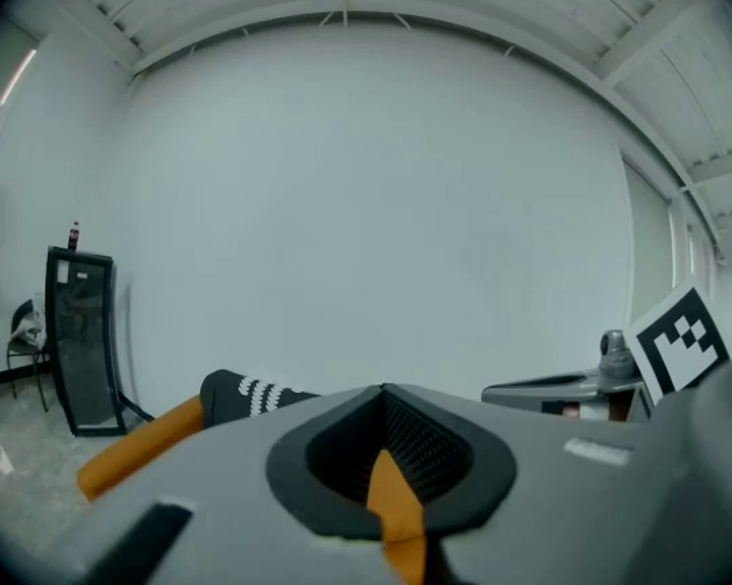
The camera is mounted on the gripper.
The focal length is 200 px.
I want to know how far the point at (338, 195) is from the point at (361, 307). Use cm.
It's about 44.2 cm.
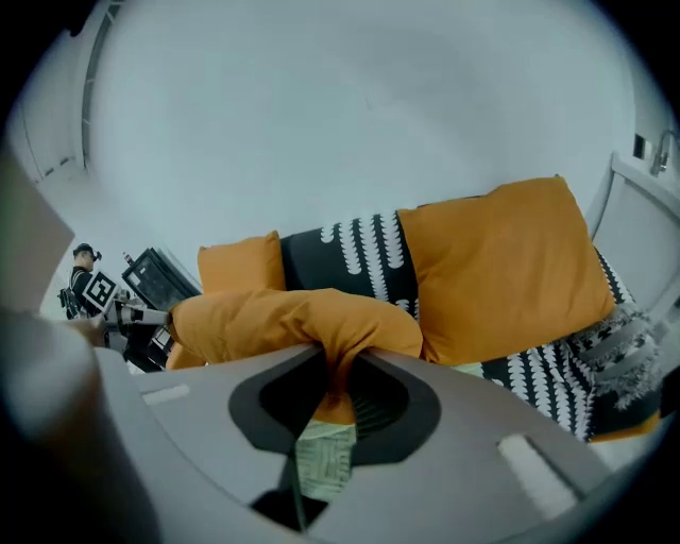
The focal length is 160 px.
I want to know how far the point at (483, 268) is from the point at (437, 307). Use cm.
It's about 11.4 cm.
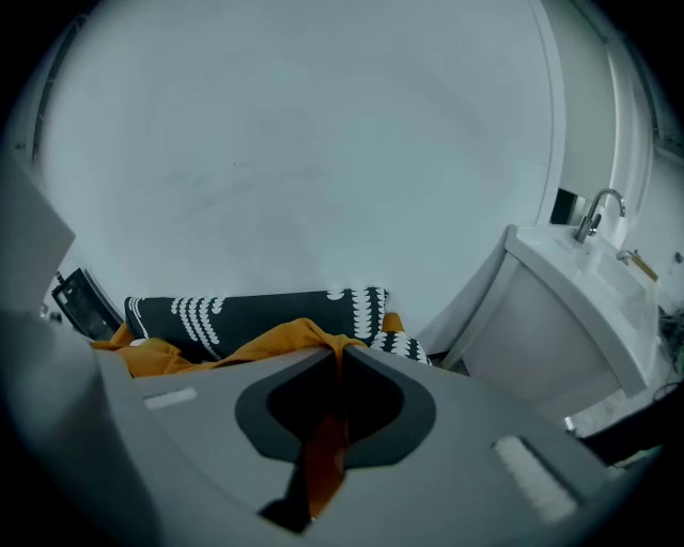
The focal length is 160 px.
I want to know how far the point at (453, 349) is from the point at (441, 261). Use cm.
It's about 58.5 cm.
